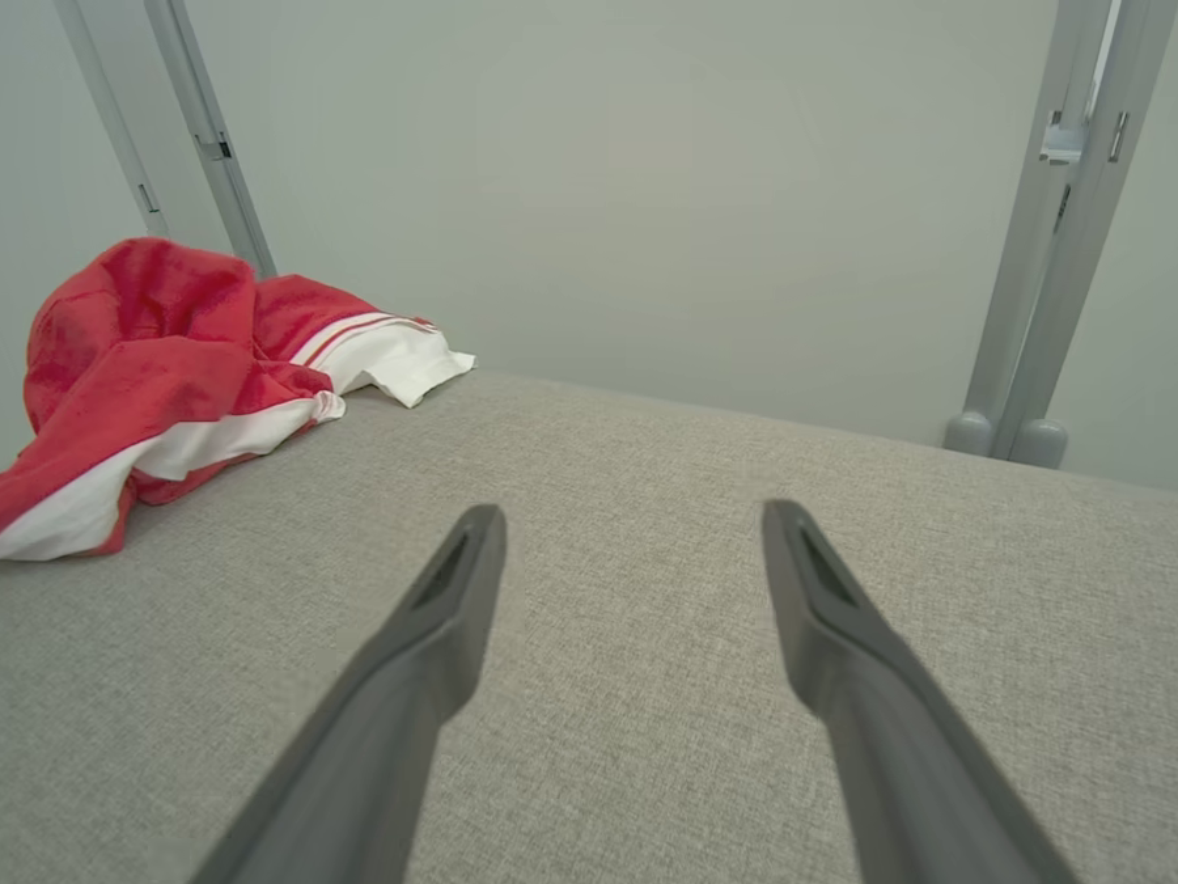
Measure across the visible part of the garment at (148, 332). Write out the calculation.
Real size ≈ 13.5 cm
Opposite edges: (108, 249), (217, 473)
Size in pixels = √((217 - 108)² + (473 - 249)²) = 249 px
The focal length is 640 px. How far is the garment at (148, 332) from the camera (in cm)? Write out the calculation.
Distance = focal length × real size / size in pixels = 640 × 13.5 / 249 = 34.7 cm
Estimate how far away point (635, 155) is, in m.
0.605
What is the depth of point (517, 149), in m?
0.655
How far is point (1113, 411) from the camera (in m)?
0.524
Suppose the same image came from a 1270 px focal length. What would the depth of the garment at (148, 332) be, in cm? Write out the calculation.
Distance = focal length × real size / size in pixels = 1270 × 13.5 / 249 = 68.9 cm
